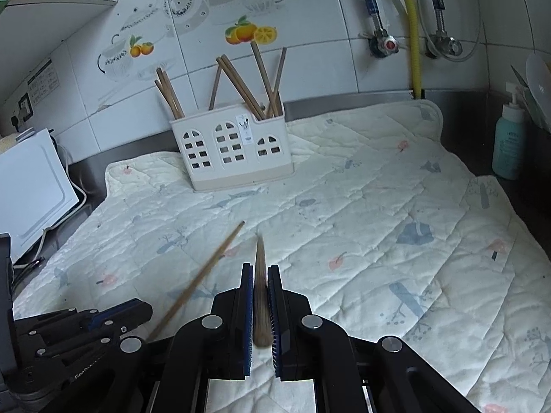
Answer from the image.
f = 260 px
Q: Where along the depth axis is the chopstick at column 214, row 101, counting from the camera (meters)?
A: From where the picture was taken, the chopstick at column 214, row 101 is about 0.500 meters away.
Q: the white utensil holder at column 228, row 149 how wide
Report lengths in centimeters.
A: Measured across, the white utensil holder at column 228, row 149 comes to 18.8 centimeters.
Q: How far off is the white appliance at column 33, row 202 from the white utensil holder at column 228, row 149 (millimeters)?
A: The white appliance at column 33, row 202 lies at a distance from the white utensil holder at column 228, row 149 of about 533 millimeters.
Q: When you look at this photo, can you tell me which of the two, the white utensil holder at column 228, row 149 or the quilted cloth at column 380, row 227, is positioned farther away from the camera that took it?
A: Comparing how far the white utensil holder at column 228, row 149 and the quilted cloth at column 380, row 227 are from the camera, the farther is the white utensil holder.
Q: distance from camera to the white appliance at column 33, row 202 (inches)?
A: The z-distance from the camera to the white appliance at column 33, row 202 is 19.0 inches.
